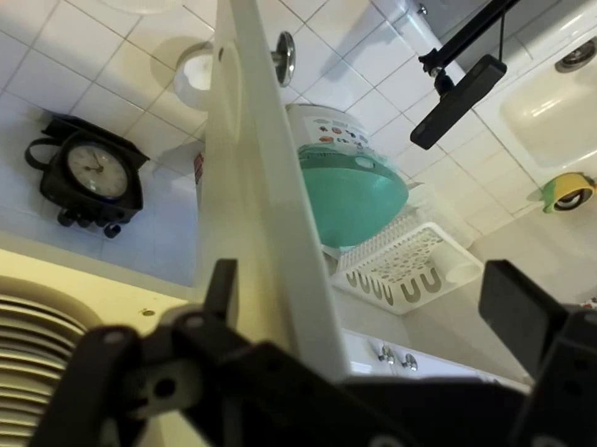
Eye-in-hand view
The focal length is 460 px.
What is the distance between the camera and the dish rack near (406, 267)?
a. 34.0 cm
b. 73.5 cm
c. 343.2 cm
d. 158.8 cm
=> d. 158.8 cm
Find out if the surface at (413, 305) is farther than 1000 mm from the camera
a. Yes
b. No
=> a. Yes
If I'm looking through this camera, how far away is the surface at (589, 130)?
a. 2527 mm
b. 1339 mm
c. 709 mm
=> b. 1339 mm
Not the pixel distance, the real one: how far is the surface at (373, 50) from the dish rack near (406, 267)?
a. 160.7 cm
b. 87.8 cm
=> b. 87.8 cm
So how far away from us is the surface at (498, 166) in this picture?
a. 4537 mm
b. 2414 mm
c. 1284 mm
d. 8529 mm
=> c. 1284 mm
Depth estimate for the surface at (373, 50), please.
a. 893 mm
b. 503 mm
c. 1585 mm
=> a. 893 mm
